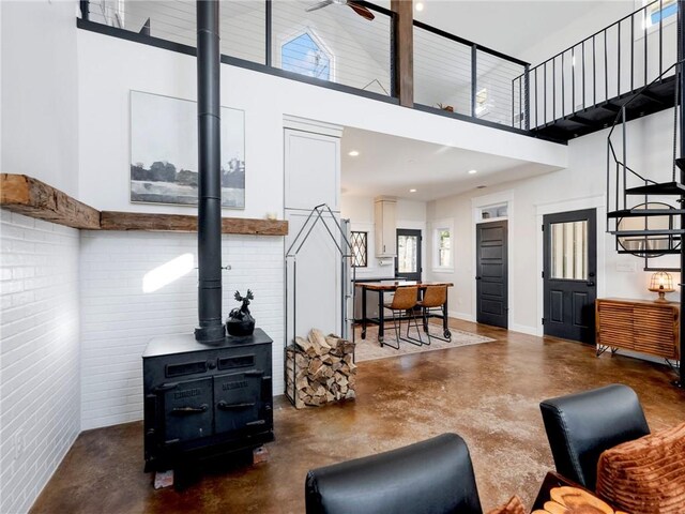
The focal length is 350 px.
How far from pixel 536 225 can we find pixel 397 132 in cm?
341

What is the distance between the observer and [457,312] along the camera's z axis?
761 centimetres

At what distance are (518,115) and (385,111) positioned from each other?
383 centimetres

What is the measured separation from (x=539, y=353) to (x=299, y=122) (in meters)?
4.24

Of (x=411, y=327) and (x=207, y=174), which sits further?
(x=411, y=327)

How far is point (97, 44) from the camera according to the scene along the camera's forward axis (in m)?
2.66

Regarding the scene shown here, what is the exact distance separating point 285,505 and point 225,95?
3.08 metres

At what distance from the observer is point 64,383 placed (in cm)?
226

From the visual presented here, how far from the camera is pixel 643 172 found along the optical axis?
4.46m

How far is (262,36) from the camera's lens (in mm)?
6500

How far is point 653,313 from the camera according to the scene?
13.2 feet

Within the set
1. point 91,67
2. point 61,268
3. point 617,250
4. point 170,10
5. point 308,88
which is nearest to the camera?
point 61,268

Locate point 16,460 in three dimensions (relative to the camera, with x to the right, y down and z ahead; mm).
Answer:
(-1537, 962, 1629)

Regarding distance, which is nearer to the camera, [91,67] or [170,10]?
[91,67]

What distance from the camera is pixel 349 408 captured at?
9.78 feet

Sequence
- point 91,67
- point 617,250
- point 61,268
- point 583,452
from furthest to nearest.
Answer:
point 617,250, point 91,67, point 61,268, point 583,452

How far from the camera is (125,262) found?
2715 millimetres

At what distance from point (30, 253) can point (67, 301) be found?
637mm

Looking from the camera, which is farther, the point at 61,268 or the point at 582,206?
the point at 582,206

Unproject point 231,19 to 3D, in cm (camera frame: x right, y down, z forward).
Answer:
(-208, -446, 650)

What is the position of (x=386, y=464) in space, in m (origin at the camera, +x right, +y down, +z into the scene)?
(0.13, 0.59, 0.98)

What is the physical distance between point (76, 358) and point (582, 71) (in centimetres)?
671

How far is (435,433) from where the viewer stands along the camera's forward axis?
2529 mm
